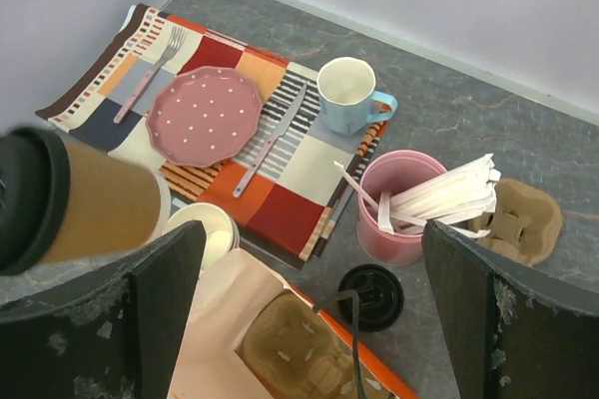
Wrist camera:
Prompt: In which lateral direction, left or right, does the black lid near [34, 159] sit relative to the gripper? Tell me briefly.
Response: Left for the black lid near [34, 159].

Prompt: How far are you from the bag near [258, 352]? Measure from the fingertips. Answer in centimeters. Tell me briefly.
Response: Roughly 39.9cm.

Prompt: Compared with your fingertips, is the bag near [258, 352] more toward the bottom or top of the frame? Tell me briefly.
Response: The bag near [258, 352] is nearer the bottom of the frame than the fingertips.

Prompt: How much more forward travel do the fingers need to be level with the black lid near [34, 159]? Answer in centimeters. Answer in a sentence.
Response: I'd say 6.3cm.

